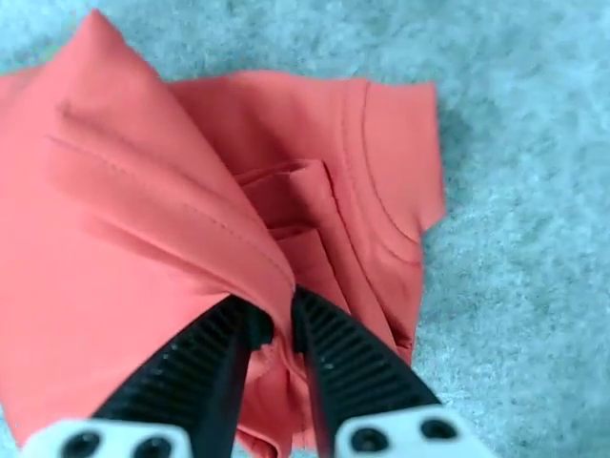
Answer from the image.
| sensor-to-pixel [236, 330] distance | 0.108 m. |
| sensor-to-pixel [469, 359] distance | 0.186 m. |
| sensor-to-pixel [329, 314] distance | 0.113 m. |
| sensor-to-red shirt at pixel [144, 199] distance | 0.131 m. |
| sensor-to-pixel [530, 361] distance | 0.186 m. |
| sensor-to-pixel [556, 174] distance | 0.164 m. |
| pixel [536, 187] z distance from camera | 0.165 m. |
